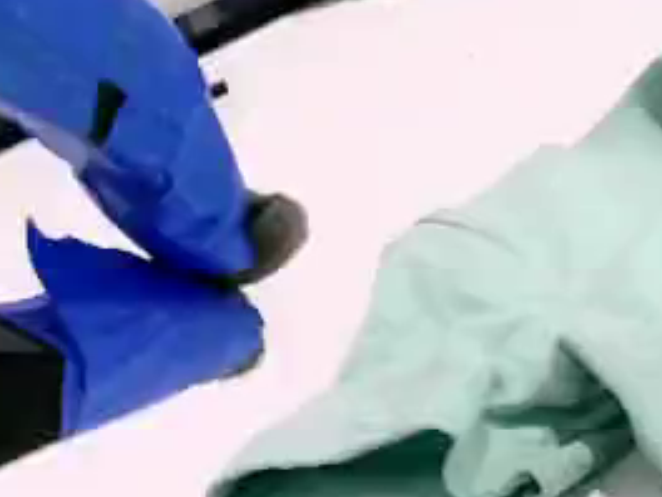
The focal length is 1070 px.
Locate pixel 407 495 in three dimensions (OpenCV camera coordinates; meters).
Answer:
(0.013, 0.046, 0.177)

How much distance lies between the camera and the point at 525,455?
6.67 inches

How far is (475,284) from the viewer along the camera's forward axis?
0.746 ft

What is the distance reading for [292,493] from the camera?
0.635 ft

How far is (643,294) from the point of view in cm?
19.3

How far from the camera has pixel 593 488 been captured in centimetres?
16.5

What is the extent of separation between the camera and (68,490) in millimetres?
242

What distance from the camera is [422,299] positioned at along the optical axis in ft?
0.761

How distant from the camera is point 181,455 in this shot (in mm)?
235

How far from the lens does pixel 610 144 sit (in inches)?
10.48
